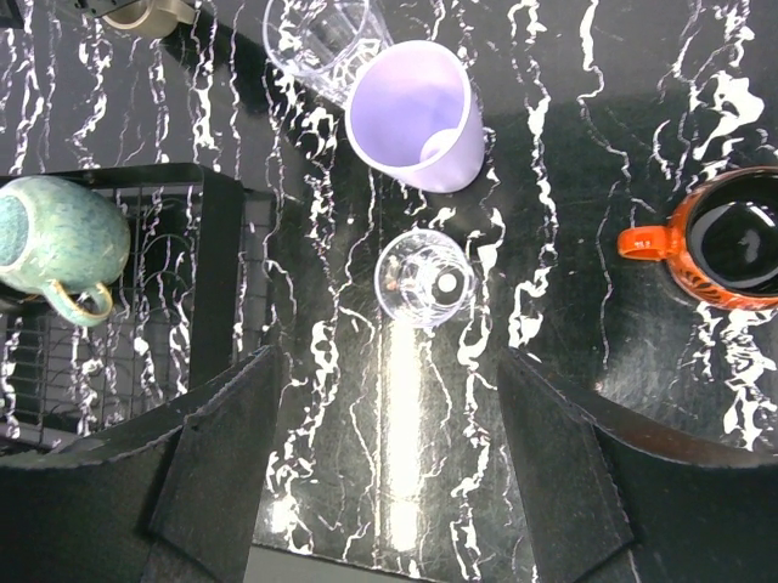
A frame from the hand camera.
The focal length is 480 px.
Along the line the hand is pointing, how far ahead of the fingertips does the orange handle lie, in cm? A rough figure will do. -> 12 cm
how far do the fingers have to go forward to get to the mug at column 63, row 236
Give it in cm. A rough figure will do. -> 21 cm
how much to nudge the hand left or right for the mug at column 63, row 236
Give it in cm. A rough figure will do. -> Left by 28 cm
is the gripper right of the orange handle
Answer yes or no. -> No
